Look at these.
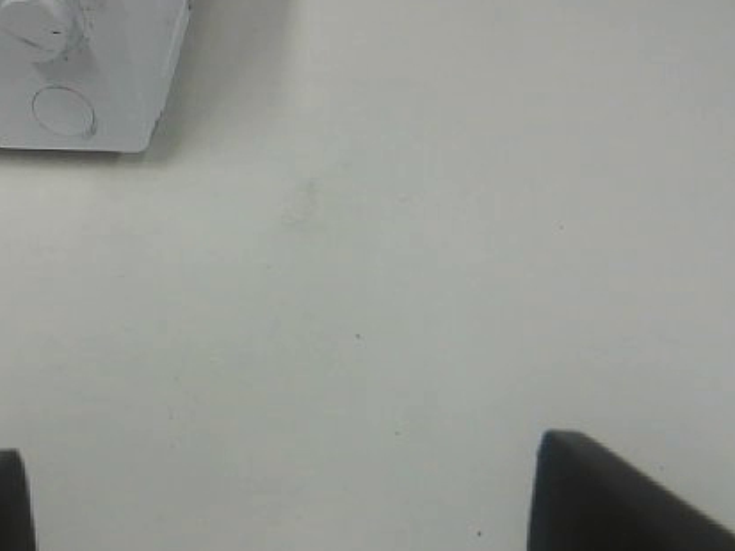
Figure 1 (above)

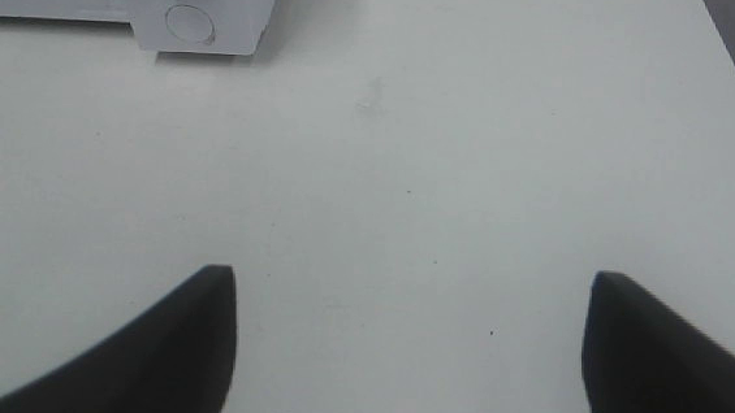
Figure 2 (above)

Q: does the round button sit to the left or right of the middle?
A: Left
